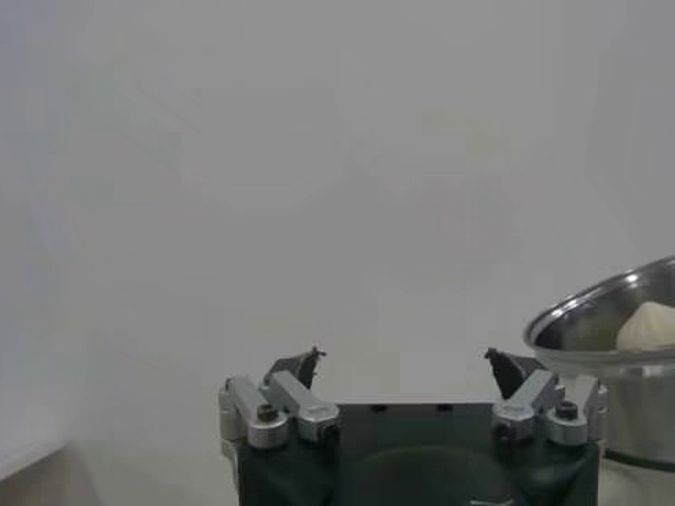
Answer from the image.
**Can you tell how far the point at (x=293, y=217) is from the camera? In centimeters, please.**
The camera is 66.0 centimeters from the point at (x=293, y=217).

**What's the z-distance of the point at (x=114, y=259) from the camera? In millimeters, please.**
676 millimeters.

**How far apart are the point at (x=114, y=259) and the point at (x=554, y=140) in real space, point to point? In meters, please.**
It's about 0.660 meters.

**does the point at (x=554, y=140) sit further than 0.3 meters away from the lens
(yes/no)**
yes

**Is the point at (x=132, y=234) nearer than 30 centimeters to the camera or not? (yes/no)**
no

